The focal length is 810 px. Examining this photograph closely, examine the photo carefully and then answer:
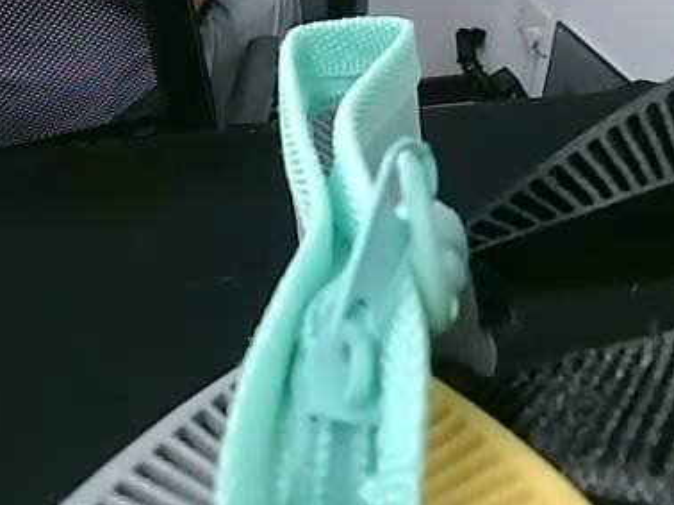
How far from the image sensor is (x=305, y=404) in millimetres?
89

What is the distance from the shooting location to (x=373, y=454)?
0.088 m

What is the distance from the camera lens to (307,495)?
8.5 centimetres

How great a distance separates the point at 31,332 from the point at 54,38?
11.44 inches

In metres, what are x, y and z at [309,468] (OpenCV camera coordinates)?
(-0.003, 0.023, 0.086)

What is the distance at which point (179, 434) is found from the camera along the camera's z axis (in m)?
0.097

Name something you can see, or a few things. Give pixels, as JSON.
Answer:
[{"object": "pouch", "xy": [343, 93]}]

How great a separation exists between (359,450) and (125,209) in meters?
0.375

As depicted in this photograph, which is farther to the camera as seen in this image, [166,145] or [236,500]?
[166,145]

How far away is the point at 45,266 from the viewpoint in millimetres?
411

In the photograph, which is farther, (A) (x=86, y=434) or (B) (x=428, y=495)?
(A) (x=86, y=434)

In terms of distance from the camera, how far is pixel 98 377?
1.177ft

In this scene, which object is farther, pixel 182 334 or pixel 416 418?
pixel 182 334

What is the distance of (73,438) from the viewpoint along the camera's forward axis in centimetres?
33.7

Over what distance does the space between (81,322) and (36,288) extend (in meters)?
0.035

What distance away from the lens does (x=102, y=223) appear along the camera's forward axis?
433 mm

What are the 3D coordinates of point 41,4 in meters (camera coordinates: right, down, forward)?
(-0.204, -0.172, 0.565)
